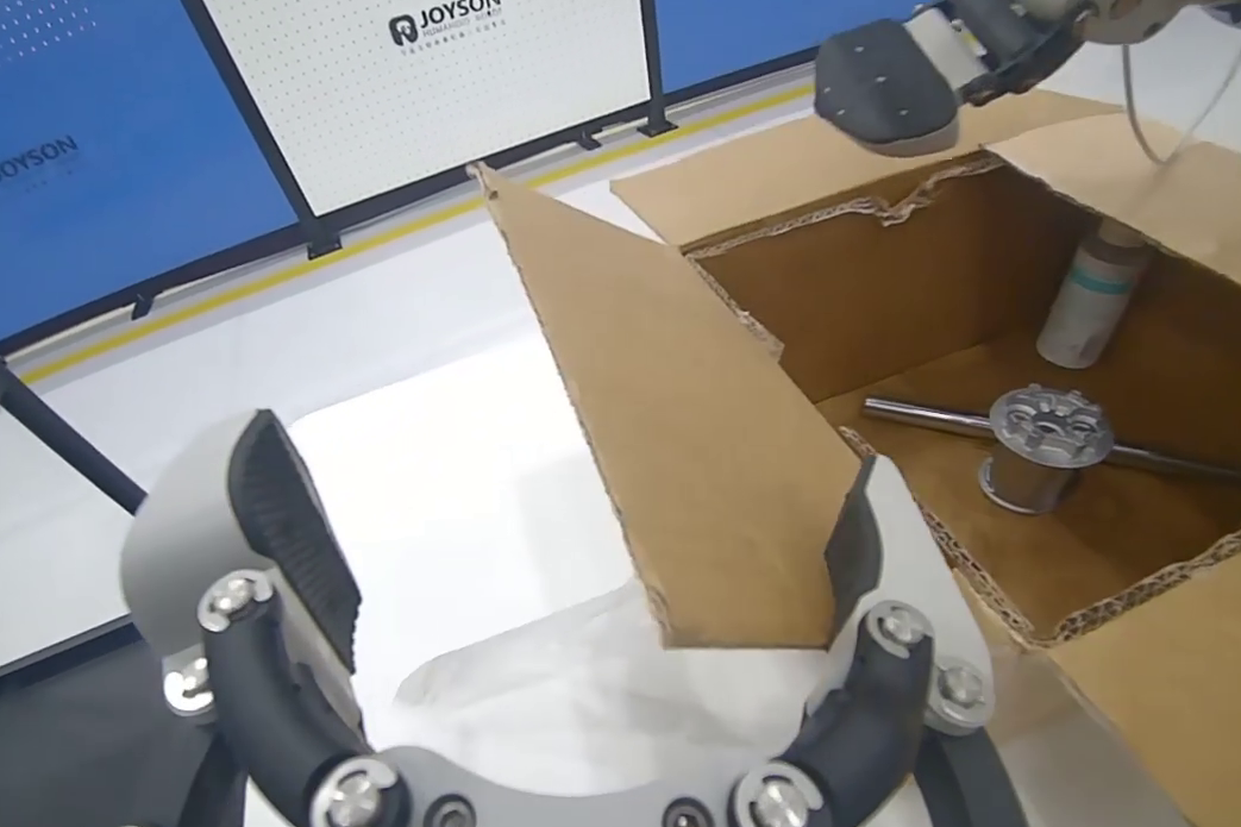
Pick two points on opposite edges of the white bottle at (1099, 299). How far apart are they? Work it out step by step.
True size ≈ 4.0 cm
Edges: (1062, 281), (1124, 312)
Apparent size = √((1124 - 1062)² + (312 - 281)²) = 69 px
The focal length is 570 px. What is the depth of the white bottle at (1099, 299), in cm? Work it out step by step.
Distance from the camera = focal length × true size / apparent size = 570 × 4.0 / 69 = 33.0 cm
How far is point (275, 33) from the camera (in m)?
1.79
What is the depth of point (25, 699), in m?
0.62
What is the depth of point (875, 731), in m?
0.07
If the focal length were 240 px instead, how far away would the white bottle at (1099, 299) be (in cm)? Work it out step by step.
Distance from the camera = focal length × true size / apparent size = 240 × 4.0 / 69 = 13.9 cm
